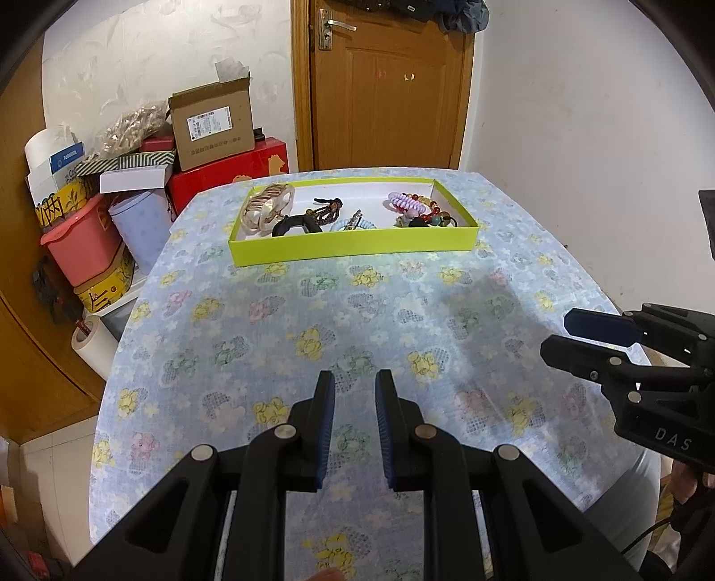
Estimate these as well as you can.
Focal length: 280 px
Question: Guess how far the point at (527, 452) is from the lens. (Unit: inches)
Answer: I'd estimate 5.7 inches.

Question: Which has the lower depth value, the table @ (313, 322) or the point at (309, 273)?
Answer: The table @ (313, 322), it seems.

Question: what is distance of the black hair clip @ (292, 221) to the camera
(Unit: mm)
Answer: The black hair clip @ (292, 221) sits about 312 millimetres away.

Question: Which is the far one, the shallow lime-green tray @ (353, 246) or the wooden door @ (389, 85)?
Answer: I think the wooden door.

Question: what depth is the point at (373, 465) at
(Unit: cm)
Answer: 14.9 centimetres.

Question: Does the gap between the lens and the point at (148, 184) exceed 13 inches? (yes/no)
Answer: Yes.

